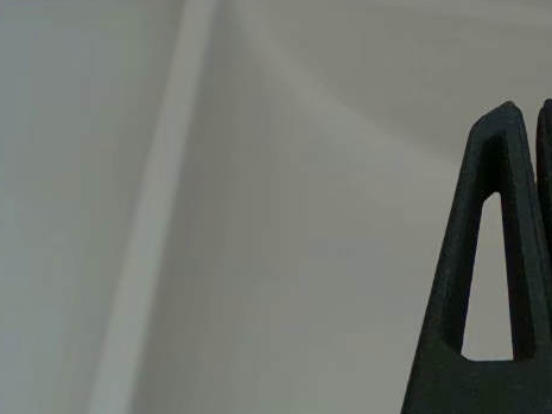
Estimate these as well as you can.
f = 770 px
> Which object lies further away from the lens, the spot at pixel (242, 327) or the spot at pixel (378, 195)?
spot at pixel (378, 195)
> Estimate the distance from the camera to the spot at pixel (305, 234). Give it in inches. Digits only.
18
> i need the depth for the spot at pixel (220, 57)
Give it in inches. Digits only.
16
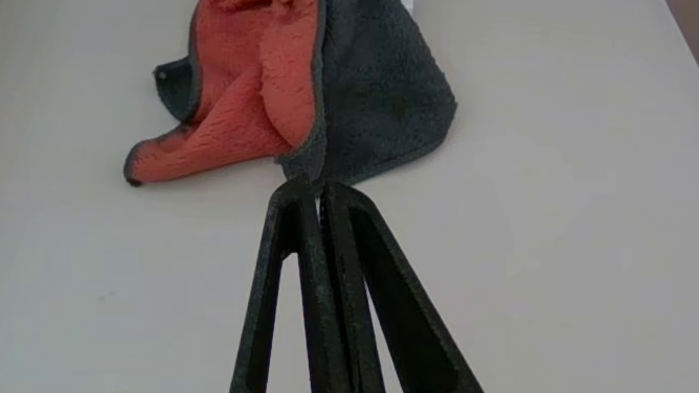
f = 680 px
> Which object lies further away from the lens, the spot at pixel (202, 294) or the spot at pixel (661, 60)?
spot at pixel (661, 60)
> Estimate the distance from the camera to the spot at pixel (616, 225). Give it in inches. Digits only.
12
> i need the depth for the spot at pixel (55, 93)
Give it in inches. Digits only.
13
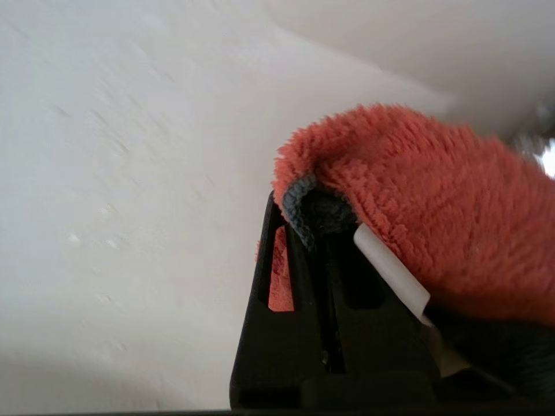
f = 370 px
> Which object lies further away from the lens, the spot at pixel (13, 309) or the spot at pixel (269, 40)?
spot at pixel (13, 309)
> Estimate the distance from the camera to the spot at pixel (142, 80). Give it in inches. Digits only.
7
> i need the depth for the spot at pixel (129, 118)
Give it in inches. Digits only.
7
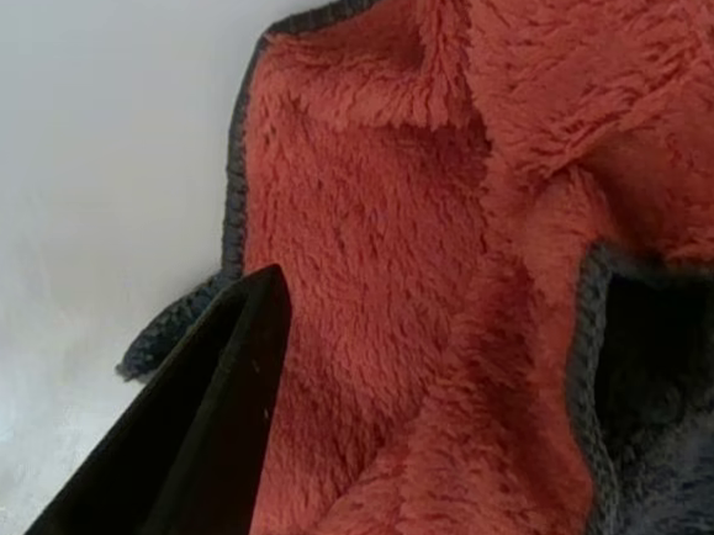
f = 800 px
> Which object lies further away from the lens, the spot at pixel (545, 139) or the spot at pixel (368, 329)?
spot at pixel (368, 329)
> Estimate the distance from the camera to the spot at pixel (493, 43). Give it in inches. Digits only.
4
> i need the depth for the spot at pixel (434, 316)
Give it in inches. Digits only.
6
